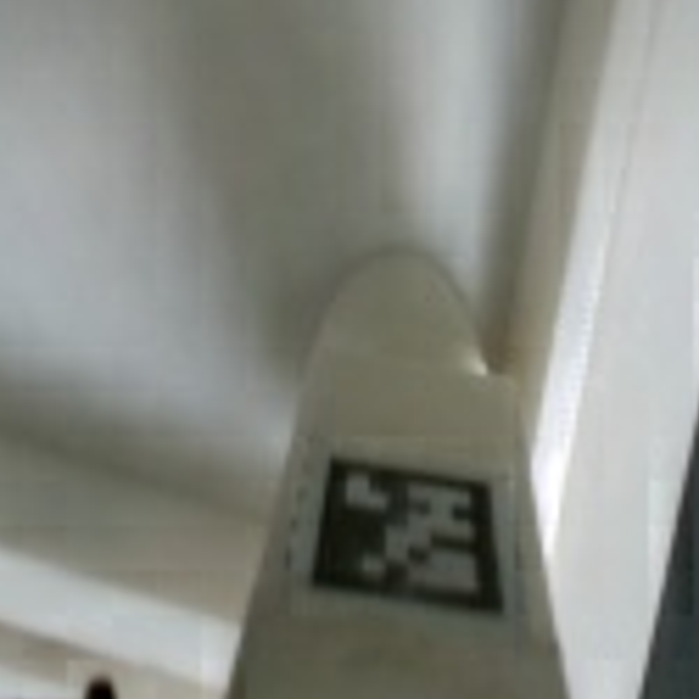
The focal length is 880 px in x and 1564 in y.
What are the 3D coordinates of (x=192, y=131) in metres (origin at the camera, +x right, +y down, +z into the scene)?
(-0.027, -0.021, 0.157)

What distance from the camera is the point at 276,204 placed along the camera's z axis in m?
0.160

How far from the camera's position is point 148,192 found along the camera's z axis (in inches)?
6.22

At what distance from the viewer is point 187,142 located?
0.157 meters

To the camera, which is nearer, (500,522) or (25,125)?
(500,522)

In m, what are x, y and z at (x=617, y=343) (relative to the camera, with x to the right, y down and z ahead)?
(0.045, 0.000, 0.144)

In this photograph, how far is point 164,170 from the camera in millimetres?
157

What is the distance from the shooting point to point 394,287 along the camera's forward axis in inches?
6.11

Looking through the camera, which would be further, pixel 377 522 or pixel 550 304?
pixel 550 304

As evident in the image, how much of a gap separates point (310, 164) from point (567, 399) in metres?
0.051

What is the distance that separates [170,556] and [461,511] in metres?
0.066

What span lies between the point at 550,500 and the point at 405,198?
0.041 metres

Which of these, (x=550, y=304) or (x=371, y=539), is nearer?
(x=371, y=539)

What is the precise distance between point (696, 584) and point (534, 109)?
0.070 m

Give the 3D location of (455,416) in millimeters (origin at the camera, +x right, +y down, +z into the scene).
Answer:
(15, 5, 120)

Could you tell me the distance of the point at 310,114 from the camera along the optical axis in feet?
0.517

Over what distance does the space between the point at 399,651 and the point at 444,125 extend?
0.085 meters

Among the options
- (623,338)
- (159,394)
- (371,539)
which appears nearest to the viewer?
(371,539)

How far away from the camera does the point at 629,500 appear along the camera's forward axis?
0.149 m

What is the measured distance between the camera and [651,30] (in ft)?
0.445

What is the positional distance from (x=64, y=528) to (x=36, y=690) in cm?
1.5

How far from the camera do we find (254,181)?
0.159 m

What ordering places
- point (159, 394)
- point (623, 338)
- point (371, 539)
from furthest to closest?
1. point (159, 394)
2. point (623, 338)
3. point (371, 539)
